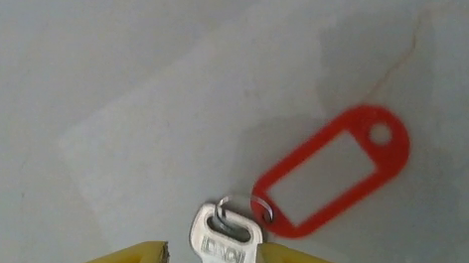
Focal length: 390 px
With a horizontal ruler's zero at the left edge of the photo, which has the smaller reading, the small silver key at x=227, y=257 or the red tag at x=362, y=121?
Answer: The small silver key.
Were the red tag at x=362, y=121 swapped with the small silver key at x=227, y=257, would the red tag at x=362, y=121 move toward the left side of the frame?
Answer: Yes.
